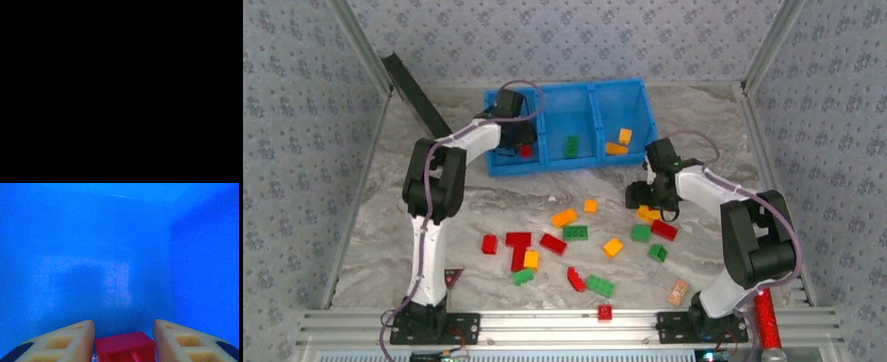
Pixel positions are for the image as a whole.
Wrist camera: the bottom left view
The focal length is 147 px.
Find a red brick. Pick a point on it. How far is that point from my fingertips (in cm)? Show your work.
Where the fingertips would meet: pixel (123, 327), depth ≈ 9.3 cm
Red brick: pixel (125, 347), depth ≈ 8.0 cm
Forward = object depth − fingertip depth = 8.0 − 9.3 = -1.3 cm
Right of the fingertips ≈ 0.1 cm
Down from the fingertips ≈ 0.6 cm
Total distance = √(forward² + right² + down²) = √((-1.3)² + 0.1² + 0.6²) = 1.4 cm
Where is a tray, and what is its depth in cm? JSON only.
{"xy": [112, 257], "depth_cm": 10.4}
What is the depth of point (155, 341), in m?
0.085
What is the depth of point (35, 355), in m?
0.057
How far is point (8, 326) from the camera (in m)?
0.086
